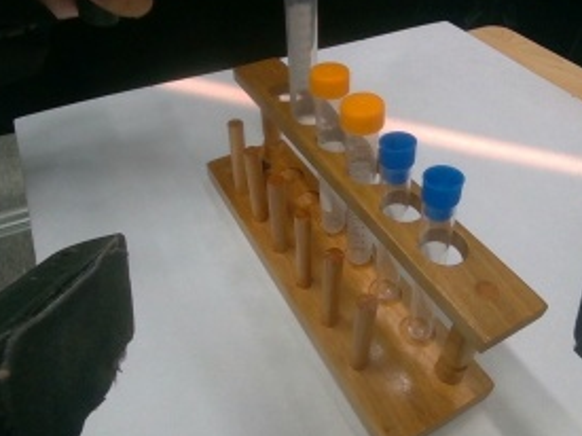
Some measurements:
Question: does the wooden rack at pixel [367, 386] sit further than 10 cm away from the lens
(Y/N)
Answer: Y

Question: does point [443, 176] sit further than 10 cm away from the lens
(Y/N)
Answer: Y

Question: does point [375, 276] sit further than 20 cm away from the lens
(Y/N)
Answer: Y

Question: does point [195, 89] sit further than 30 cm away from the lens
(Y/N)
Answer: Y

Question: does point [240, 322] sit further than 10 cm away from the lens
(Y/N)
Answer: Y

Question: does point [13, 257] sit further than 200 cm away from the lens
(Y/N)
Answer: N

